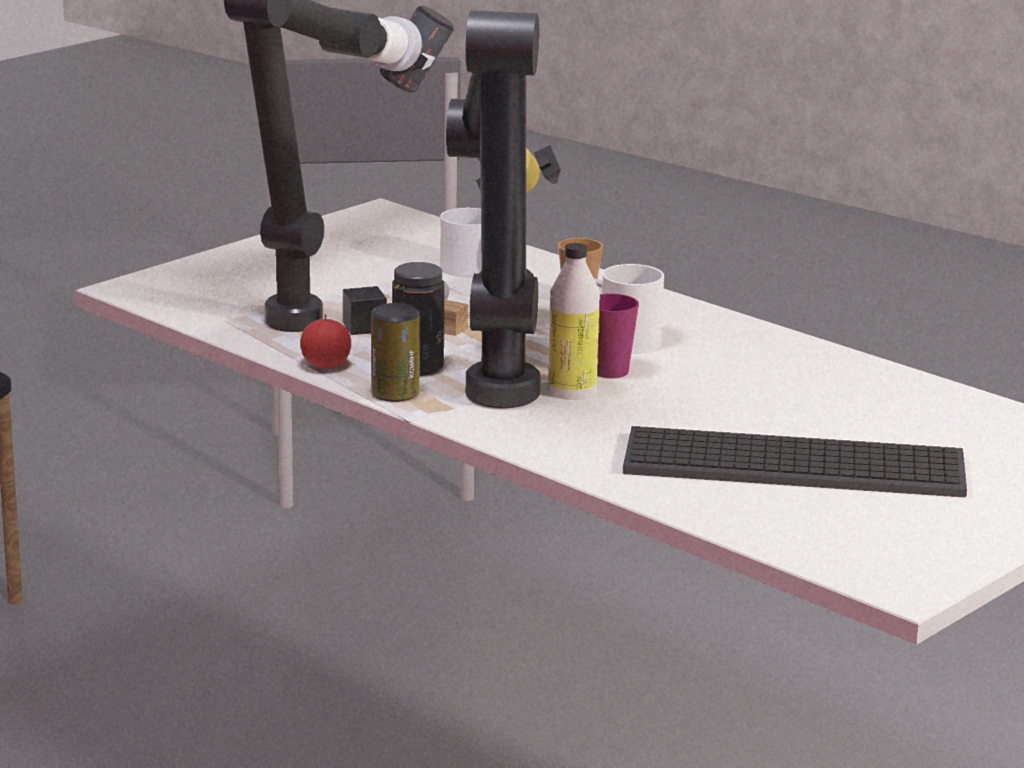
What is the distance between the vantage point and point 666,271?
21.630ft

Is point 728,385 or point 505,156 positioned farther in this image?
point 728,385

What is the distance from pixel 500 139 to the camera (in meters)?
3.201

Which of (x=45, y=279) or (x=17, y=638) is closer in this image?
(x=17, y=638)

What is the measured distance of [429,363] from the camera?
346.5 centimetres

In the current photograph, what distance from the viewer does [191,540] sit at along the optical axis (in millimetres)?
5045

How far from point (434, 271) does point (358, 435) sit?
2.142 metres

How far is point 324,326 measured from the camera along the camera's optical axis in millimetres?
3466

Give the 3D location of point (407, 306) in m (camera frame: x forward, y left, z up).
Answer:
(3.381, 0.142, 0.105)

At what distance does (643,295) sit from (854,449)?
1.476ft

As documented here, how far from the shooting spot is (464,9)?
7.805m

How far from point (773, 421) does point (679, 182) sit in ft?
13.187

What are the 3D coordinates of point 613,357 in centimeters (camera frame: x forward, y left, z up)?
(346.2, -14.1, 3.7)

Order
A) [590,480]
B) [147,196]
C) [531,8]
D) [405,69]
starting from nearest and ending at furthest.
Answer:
1. [590,480]
2. [405,69]
3. [147,196]
4. [531,8]

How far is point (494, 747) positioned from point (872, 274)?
2.655 m

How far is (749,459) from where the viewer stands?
3196 millimetres

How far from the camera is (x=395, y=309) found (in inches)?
132.66
